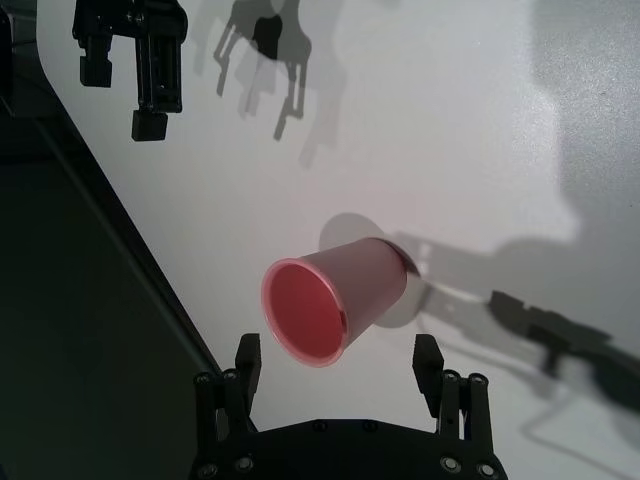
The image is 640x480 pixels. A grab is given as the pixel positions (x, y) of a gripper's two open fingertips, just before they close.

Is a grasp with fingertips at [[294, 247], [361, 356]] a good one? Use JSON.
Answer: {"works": true}

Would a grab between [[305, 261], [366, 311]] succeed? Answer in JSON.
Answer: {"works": false, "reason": "too_narrow"}

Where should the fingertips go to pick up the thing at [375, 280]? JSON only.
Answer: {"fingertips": [[296, 237], [363, 362]]}

